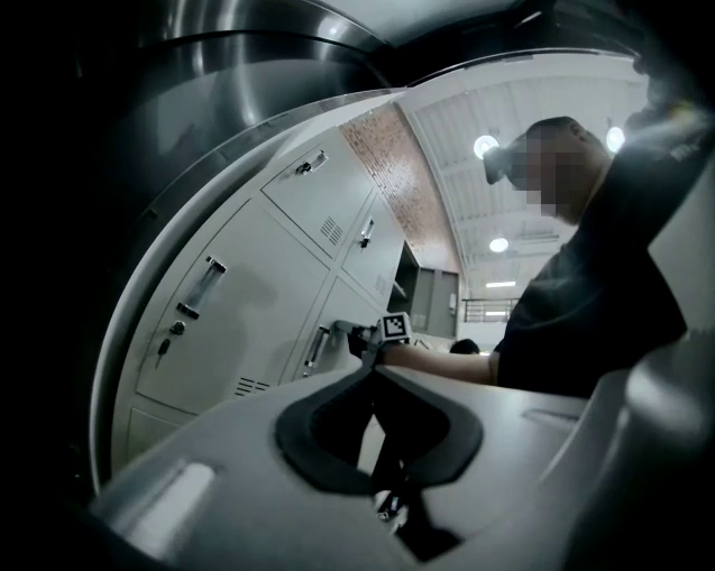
The depth offset of the spot at pixel column 427, row 247 relative to the spot at pixel column 258, row 183 is 2120 mm.
The estimated depth of the spot at pixel column 433, row 323 from the camera is 810 mm.
The depth of the spot at pixel column 280, row 211 is 342 mm.
Measured from the camera, the spot at pixel column 232, row 331 is 263 mm away.
Relative to the camera, the spot at pixel column 392, row 144 sits at a depth of 1790 mm.
In this image, the depth of the spot at pixel column 428, row 212 is roughly 2680 mm.
